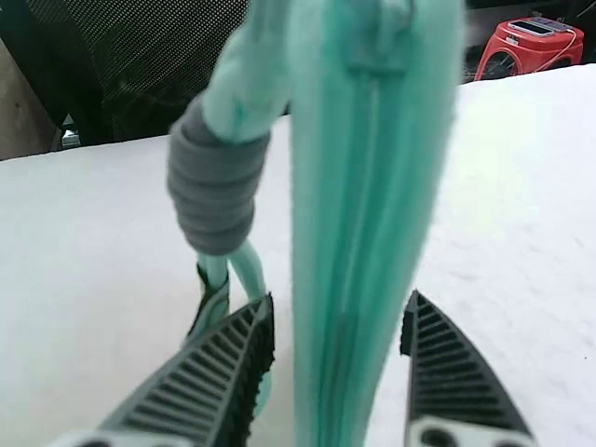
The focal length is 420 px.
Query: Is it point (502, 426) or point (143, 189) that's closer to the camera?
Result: point (502, 426)
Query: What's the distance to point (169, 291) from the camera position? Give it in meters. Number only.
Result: 0.295
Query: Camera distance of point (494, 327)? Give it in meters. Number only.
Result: 0.247
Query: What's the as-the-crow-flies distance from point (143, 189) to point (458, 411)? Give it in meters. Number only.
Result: 0.358
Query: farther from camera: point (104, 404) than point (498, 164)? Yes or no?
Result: no
